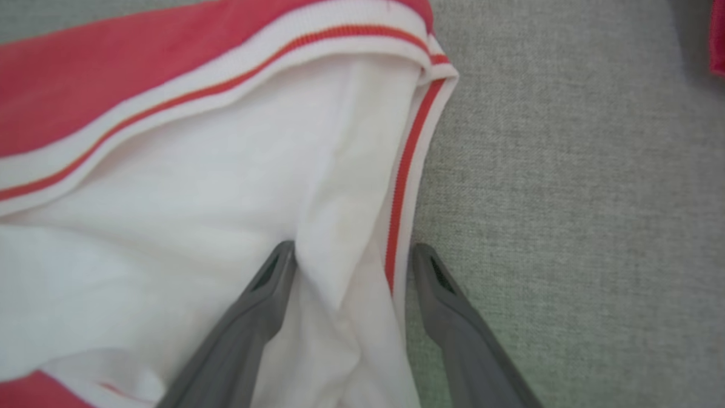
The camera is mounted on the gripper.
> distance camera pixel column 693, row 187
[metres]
It's roughly 0.10 metres from the lens.
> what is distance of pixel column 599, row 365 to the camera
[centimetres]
Pixel column 599, row 365 sits about 9 centimetres away.
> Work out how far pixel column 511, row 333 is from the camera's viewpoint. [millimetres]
Its depth is about 94 millimetres.
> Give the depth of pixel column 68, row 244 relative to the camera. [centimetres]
Approximately 10 centimetres.
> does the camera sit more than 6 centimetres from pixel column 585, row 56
yep
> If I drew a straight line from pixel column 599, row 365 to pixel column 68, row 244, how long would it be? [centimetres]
I'd say 18 centimetres.
